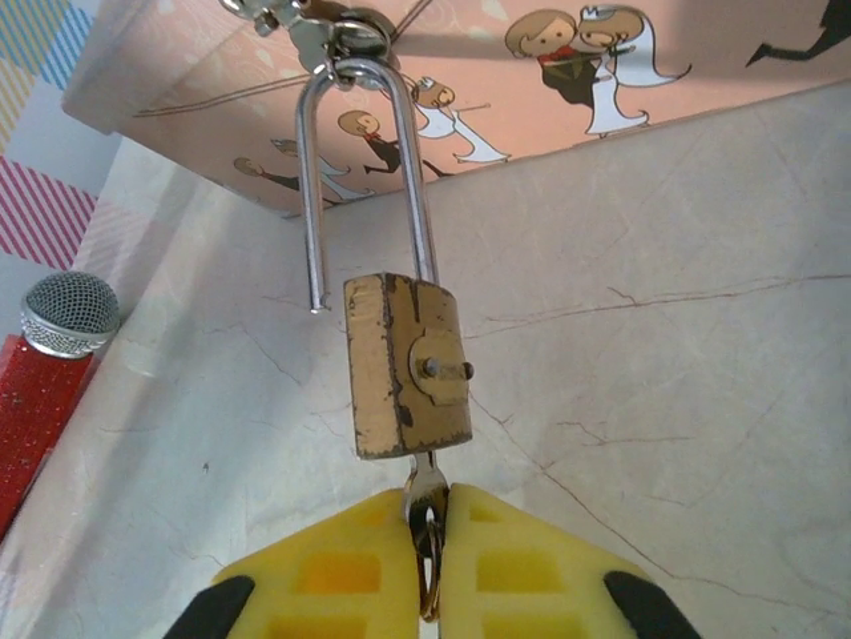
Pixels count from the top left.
Prompt: vector from the fingertips to the key, camera axes (x right, y down, z forward), in mm?
Response: (-1, -6, -9)

Prompt: How far is the padlock from the fingertips along the camera's axes (x right, y down, z forward)? Express x, y, z in mm as the signed offset from the fingertips to it.
Response: (-3, -28, -16)

